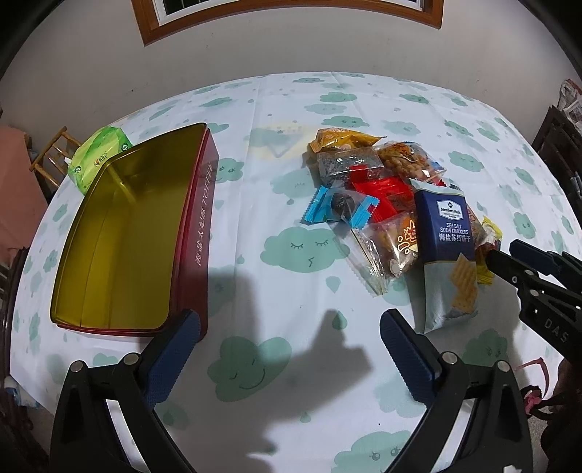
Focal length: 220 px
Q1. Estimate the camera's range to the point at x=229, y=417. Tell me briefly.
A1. The point at x=229, y=417 has a depth from the camera of 124 mm.

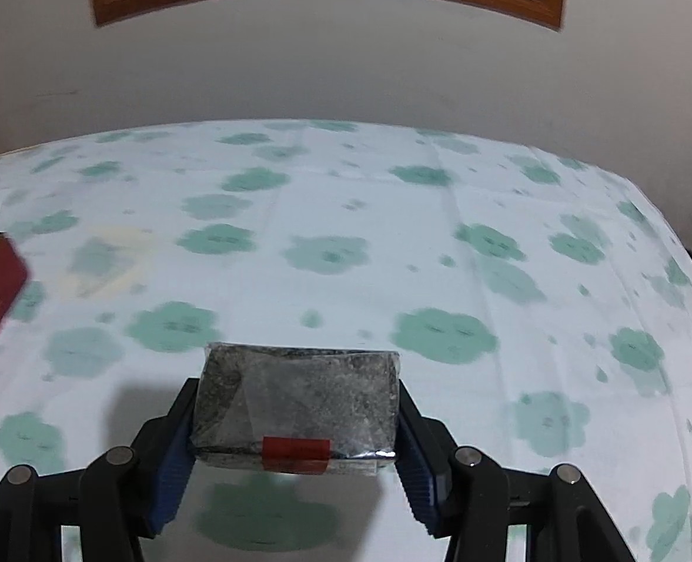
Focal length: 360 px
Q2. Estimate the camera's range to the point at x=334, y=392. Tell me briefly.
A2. The point at x=334, y=392 has a depth from the camera of 98 mm.

